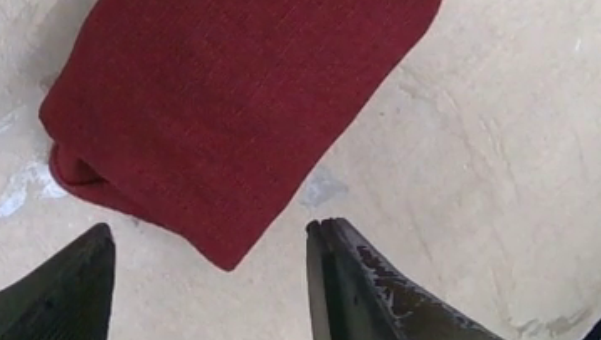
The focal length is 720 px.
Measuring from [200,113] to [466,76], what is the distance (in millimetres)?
109

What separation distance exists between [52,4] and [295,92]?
0.07 m

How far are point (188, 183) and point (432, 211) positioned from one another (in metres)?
0.11

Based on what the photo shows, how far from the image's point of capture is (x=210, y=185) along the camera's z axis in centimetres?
21.6

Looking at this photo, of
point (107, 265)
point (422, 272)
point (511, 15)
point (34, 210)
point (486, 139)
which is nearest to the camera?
point (107, 265)

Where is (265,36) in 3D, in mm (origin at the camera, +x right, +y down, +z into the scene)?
(-10, -37, 194)

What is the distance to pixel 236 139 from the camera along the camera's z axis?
209mm

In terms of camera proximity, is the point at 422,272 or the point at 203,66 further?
the point at 422,272

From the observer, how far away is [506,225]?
12.04 inches

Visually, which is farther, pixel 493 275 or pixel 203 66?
pixel 493 275

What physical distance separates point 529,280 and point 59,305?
0.27 metres

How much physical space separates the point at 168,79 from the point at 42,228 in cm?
7.1

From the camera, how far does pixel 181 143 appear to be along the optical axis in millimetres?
205

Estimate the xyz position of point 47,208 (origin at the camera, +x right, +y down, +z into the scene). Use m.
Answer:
(-0.080, 0.012, 0.224)

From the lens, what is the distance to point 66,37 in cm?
20.1

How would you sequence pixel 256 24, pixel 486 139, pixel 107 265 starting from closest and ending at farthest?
pixel 107 265
pixel 256 24
pixel 486 139

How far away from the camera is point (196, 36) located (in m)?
0.19

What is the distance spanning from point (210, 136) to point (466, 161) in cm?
11.7

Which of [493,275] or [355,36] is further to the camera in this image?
[493,275]

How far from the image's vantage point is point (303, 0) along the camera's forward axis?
0.633 feet

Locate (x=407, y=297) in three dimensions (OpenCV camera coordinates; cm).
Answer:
(1.5, 1.8, 10.6)

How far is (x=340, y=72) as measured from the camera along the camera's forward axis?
211 mm

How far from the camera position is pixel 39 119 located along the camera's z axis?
8.22 inches
